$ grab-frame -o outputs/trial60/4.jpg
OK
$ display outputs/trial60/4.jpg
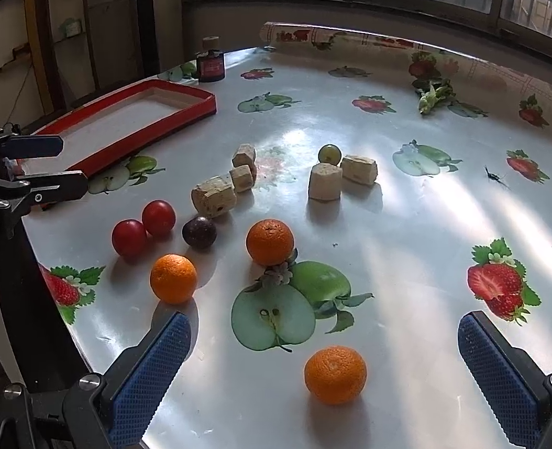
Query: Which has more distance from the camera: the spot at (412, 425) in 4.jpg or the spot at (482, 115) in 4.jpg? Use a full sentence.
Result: Between the spot at (412, 425) in 4.jpg and the spot at (482, 115) in 4.jpg, the one that lies farther from the camera is the spot at (482, 115) in 4.jpg.
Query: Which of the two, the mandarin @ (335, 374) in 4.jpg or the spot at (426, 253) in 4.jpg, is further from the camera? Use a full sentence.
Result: Looking at the mandarin @ (335, 374) in 4.jpg and the spot at (426, 253) in 4.jpg, the one further back is the spot at (426, 253) in 4.jpg.
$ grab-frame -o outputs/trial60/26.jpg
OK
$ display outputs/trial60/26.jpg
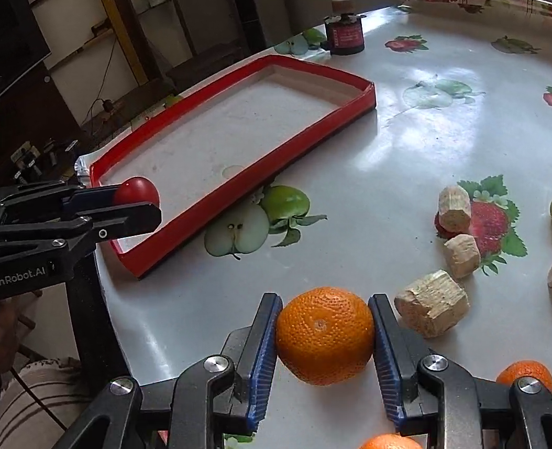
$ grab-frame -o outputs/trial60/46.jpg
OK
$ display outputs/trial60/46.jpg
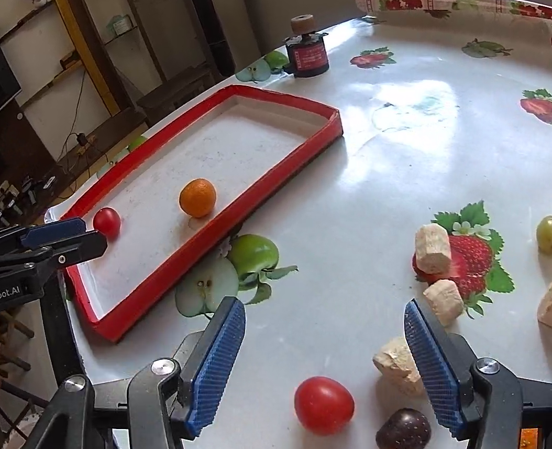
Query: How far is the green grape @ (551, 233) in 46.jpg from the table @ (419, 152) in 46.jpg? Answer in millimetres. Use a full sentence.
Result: Going straight from the green grape @ (551, 233) in 46.jpg to the table @ (419, 152) in 46.jpg covers 146 mm.
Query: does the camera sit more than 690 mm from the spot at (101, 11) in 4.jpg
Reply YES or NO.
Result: YES
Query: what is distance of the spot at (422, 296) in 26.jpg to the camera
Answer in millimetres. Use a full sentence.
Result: Measured from the camera, the spot at (422, 296) in 26.jpg is 155 mm away.
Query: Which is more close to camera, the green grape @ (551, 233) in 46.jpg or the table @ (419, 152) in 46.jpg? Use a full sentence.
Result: Comparing how far the green grape @ (551, 233) in 46.jpg and the table @ (419, 152) in 46.jpg are from the camera, the nearer is the green grape.
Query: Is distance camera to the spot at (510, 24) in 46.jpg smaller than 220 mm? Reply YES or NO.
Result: NO
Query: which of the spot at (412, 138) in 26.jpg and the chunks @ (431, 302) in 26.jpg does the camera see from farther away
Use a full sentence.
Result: For the spot at (412, 138) in 26.jpg versus the chunks @ (431, 302) in 26.jpg, the deeper object is the spot at (412, 138) in 26.jpg.
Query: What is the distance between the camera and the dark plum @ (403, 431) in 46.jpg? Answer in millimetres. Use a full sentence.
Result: The range from the camera to the dark plum @ (403, 431) in 46.jpg is 124 mm.
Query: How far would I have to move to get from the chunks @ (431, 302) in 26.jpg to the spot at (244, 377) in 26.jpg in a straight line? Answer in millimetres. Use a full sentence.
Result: The 3D distance between the chunks @ (431, 302) in 26.jpg and the spot at (244, 377) in 26.jpg comes to 116 mm.
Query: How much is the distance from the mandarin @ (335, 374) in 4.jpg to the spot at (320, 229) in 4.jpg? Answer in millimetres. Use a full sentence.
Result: The real-world distance between the mandarin @ (335, 374) in 4.jpg and the spot at (320, 229) in 4.jpg is approximately 147 mm.
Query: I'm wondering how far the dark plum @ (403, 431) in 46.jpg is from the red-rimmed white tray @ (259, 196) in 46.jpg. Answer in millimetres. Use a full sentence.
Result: Measured point to point, the red-rimmed white tray @ (259, 196) in 46.jpg and the dark plum @ (403, 431) in 46.jpg are 209 mm apart.
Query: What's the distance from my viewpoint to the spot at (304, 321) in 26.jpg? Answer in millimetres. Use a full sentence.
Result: The camera sees the spot at (304, 321) in 26.jpg at a depth of 104 mm.
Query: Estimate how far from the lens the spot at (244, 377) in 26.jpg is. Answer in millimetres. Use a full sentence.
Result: Judging by eye, the spot at (244, 377) in 26.jpg is 77 mm from the camera.
